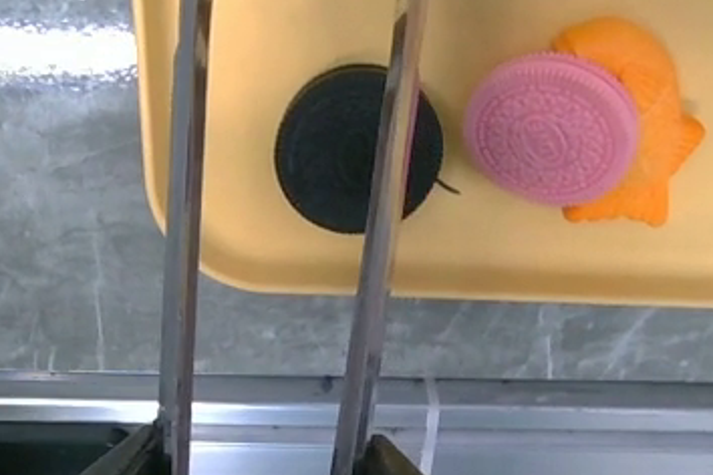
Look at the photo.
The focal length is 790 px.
If paper is unrolled rightward across the image from beyond both, which of the black round at (327, 135) or the pink round at (550, 121) vanishes under it first?
=> the black round
Suppose a coordinate system puts the pink round at (550, 121) at a higher x than the black round at (327, 135). Toward which image side, right or left, does x increase?
=> right
